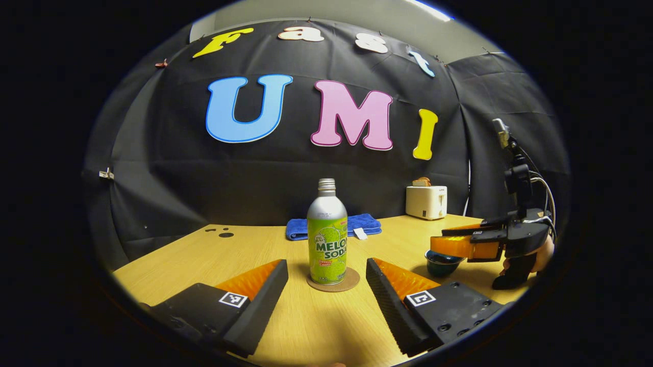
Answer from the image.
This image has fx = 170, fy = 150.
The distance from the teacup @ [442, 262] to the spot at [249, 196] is 576 millimeters.
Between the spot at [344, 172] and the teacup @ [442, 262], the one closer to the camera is the teacup @ [442, 262].
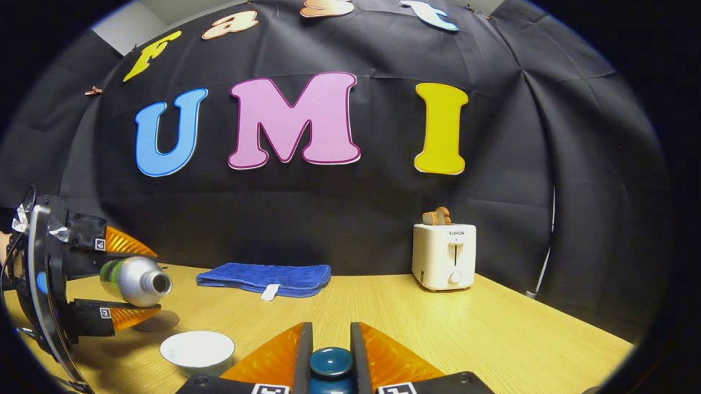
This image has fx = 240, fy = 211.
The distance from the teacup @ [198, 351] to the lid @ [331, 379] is 176 millimeters.
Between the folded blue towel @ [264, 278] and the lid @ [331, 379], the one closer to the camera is the lid.
